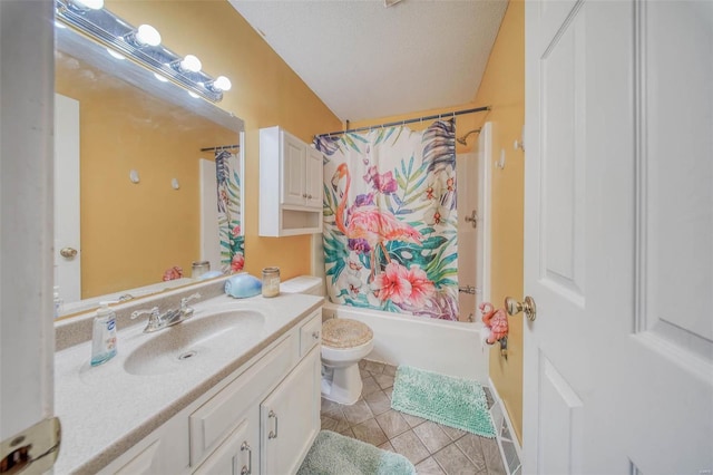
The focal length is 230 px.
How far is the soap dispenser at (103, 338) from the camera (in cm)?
69.0
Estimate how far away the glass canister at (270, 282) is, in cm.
123.7
